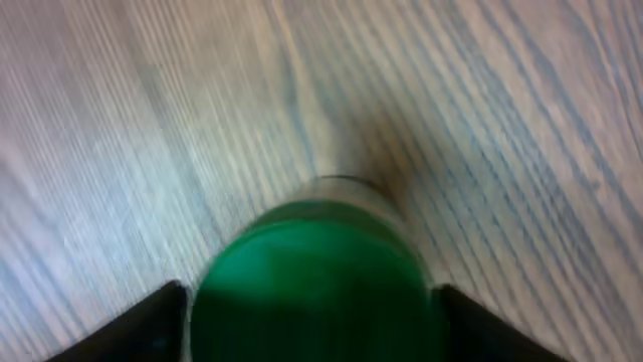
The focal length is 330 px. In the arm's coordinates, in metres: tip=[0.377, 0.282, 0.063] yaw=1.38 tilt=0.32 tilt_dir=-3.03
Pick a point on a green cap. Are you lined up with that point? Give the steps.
Green cap: at (313, 287)
Spot straight below the gripper: (317, 299)
Error right in the picture ≈ 0.000 m
Error up in the picture ≈ 0.013 m
Picture right, in the arm's axes = (cos(yaw), sin(yaw)) = (cos(1.38), sin(1.38)) = (0.190, 0.982)
Picture up, in the arm's axes = (-sin(yaw), cos(yaw)) = (-0.982, 0.190)
Move = error right × picture right + error up × picture up = 0.000 × (0.190, 0.982) + 0.013 × (-0.982, 0.190) = (-0.013, 0.002) m
Target = tip + move = (0.377, 0.282) + (-0.013, 0.002) = (0.364, 0.284) m
Length of the move = √((-0.013)² + 0.002²) = 0.013 m
Lined up (within 0.02 m)? 0.013 < 0.02, so yes
